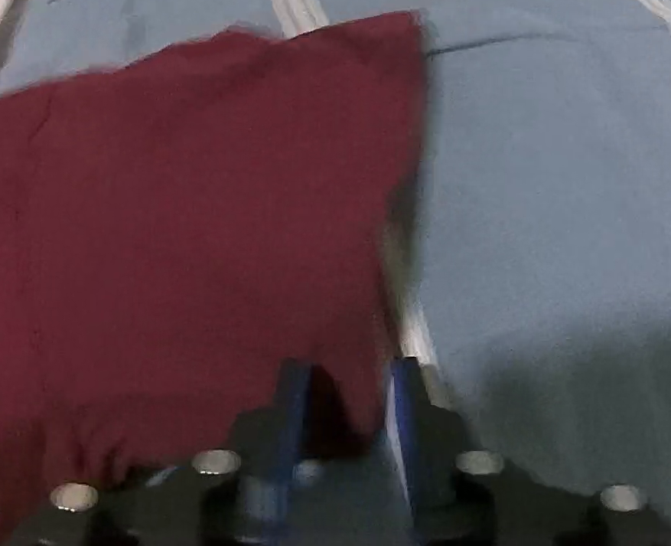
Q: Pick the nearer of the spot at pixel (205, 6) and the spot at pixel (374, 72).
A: The spot at pixel (374, 72).
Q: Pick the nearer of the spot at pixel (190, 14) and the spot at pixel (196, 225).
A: The spot at pixel (196, 225).
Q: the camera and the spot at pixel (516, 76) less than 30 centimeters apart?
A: yes
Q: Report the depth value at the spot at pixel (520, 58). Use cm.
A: Somewhere near 16.8 centimeters.
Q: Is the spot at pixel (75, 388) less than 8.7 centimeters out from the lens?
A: no
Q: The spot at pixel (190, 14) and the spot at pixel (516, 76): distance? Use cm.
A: Roughly 18.1 centimeters.
